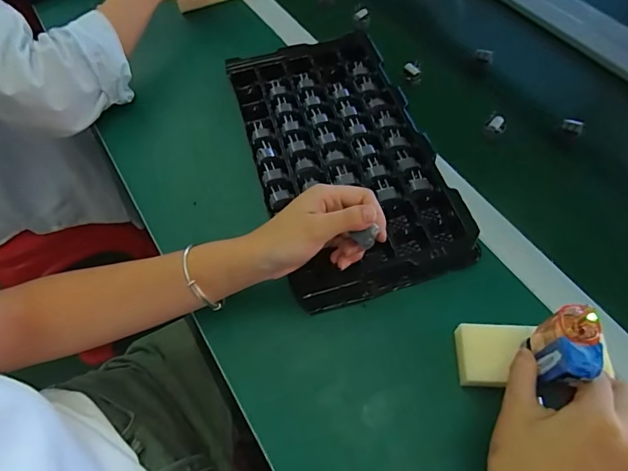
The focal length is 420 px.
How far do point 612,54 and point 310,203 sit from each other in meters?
0.553

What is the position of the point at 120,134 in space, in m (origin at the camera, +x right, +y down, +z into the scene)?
(-0.315, -0.165, 0.688)

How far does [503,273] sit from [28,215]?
74.8cm

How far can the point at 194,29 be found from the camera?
641 mm

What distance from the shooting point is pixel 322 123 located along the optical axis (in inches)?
20.09

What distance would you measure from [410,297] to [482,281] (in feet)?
0.251

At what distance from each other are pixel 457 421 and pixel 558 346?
11.9 centimetres

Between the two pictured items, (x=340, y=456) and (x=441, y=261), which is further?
(x=441, y=261)

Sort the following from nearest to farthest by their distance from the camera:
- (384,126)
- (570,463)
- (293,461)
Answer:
(570,463) → (293,461) → (384,126)

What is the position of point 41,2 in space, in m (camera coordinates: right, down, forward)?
(-0.456, -0.390, 0.705)

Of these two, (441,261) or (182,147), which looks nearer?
(441,261)

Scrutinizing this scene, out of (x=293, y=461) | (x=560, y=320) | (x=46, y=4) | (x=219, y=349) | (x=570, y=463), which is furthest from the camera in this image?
(x=46, y=4)

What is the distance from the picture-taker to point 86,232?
79.7cm

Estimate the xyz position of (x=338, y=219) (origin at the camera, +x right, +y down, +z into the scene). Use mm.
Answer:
(20, -14, 350)

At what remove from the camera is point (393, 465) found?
356mm

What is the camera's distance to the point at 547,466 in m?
0.272

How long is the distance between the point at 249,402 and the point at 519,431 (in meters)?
0.220

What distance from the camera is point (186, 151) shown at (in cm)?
73.8

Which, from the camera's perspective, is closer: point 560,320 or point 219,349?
point 560,320

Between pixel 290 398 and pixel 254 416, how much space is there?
0.035 meters

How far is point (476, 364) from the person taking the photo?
36.3 cm

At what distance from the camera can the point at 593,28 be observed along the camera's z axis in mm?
620

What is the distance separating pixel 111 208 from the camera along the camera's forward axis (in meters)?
0.761
